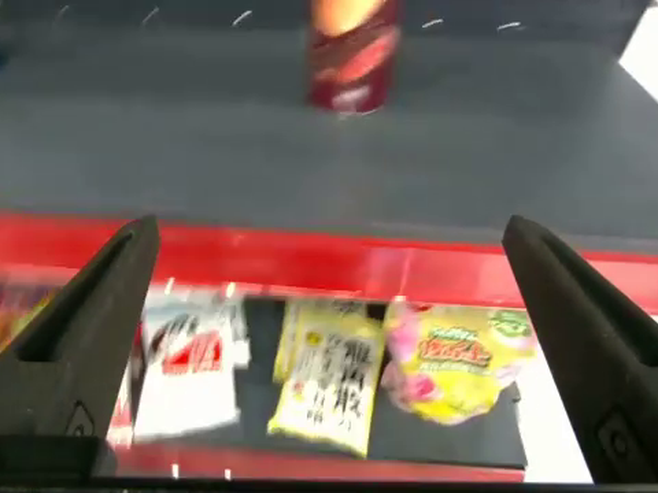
[request] How far off is the upright maroon can @ (354, 62) from whoever took this picture?
A) 22.3 cm
B) 32.9 cm
[reply] B
[request] Depth of the spot at (521, 156) from the viewer?
A) 17.4 cm
B) 33.5 cm
[reply] B
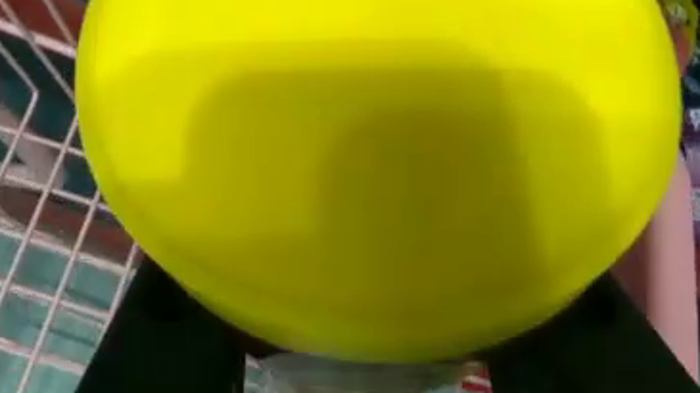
[request] How far off is the yellow lid @ (376, 89) from whoever took this picture?
A) 13.9 cm
B) 7.4 cm
[reply] B
[request] Depth of the spot at (491, 173) from the viewer?
A) 2.6 cm
B) 7.1 cm
C) 4.3 cm
[reply] B
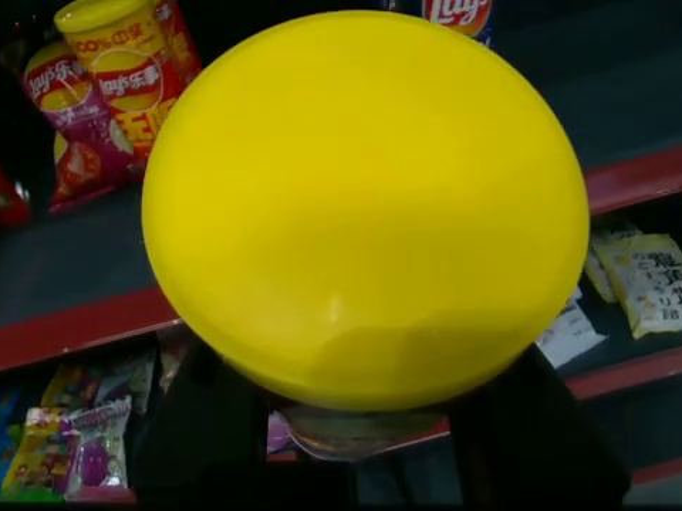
[request] How far off is the spot at (615, 317) from whoever took this picture?
A) 182.3 cm
B) 78.9 cm
C) 119.9 cm
D) 277.1 cm
[reply] B
[request] Depth of the spot at (20, 352) from the viewer?
A) 41.8 cm
B) 80.9 cm
[reply] A
